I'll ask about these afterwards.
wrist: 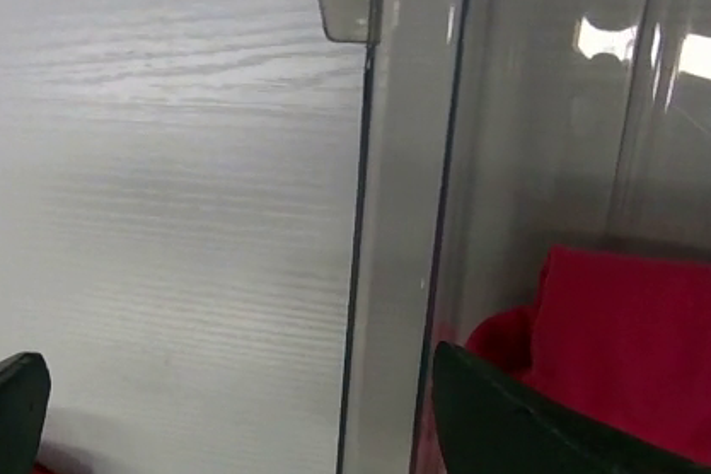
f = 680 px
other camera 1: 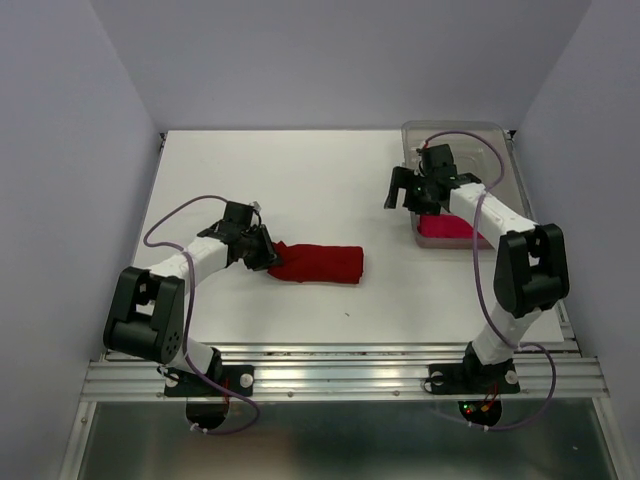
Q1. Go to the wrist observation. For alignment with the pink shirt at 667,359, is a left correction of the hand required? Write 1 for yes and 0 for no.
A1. 0

